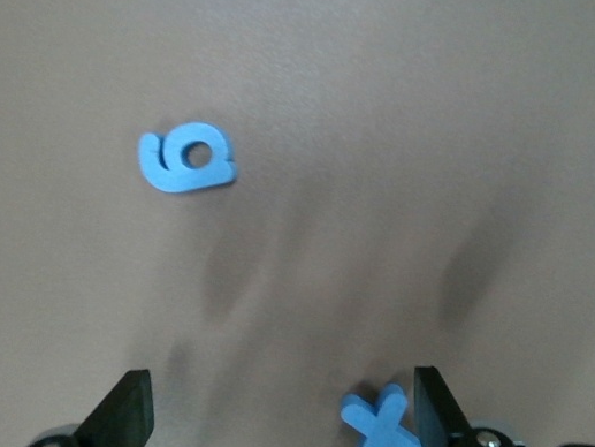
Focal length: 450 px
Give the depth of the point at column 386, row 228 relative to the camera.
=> About 6.6 in from the camera.
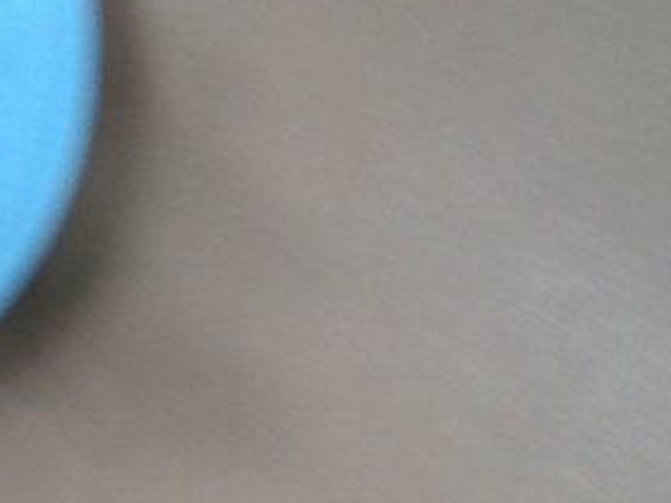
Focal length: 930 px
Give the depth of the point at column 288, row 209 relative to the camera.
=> About 9.9 in from the camera.
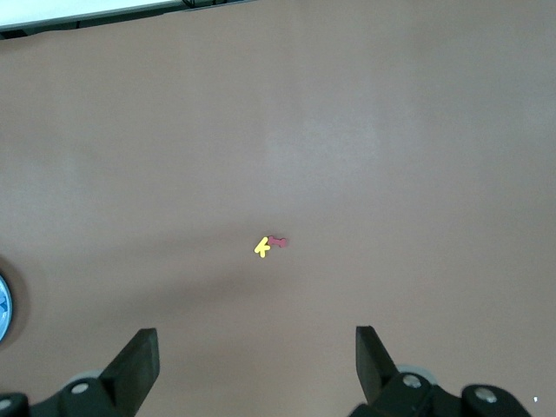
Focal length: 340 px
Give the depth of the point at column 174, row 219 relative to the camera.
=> About 23.6 in from the camera.
